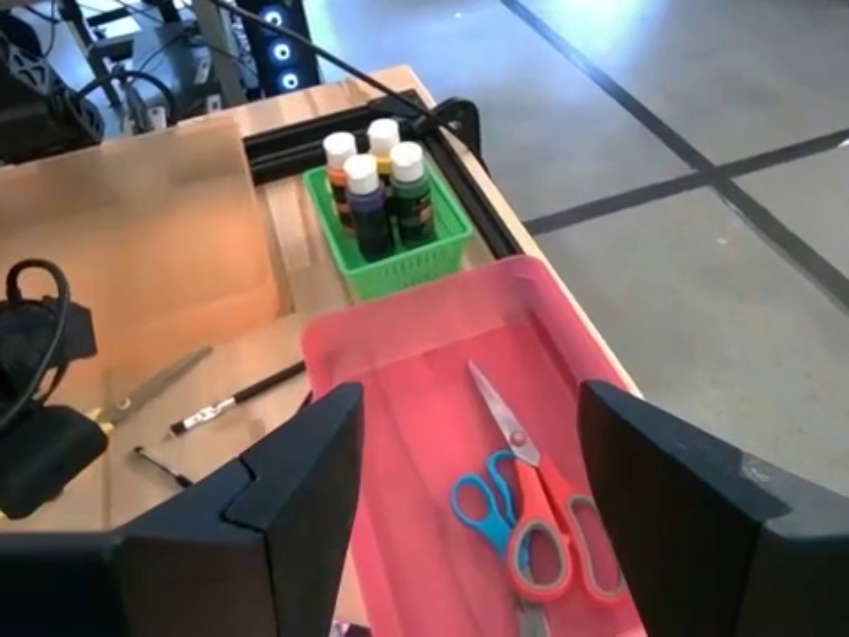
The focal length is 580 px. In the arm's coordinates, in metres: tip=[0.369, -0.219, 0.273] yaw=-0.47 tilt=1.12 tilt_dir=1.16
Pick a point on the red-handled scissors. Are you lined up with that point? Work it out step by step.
Red-handled scissors: at (547, 521)
Spot straight below the gripper: below the image
Offset right in the image: about 0.031 m
Offset up in the image: about 0.090 m
Image right, in the arm's axes = (cos(yaw), sin(yaw)) = (cos(-0.47), sin(-0.47)) = (0.892, -0.453)
Image up, in the arm's axes = (-sin(yaw), cos(yaw)) = (0.453, 0.892)
Move = offset right * image right + offset up * image up = 0.031 * (0.892, -0.453) + 0.090 * (0.453, 0.892) = (0.068, 0.066) m
New position = tip + move = (0.369, -0.219) + (0.068, 0.066) = (0.437, -0.153) m
Distance to move = sqrt(0.068^2 + 0.066^2) = 0.095 m
Lined up (within 0.02 m)? 0.095 >= 0.02, so no
